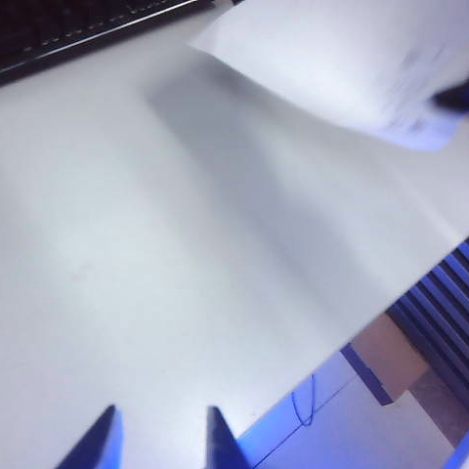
How far is the paper at (362, 63) from me, looking through this camera?
=> 11.8 inches
Left/right offset of the paper at (362, 63) with respect to the end effector?
=> Right 4.4 inches
From the hand camera, give the paper at (362, 63)'s vertical offset from the gripper centerline.
=> Up 1.4 inches
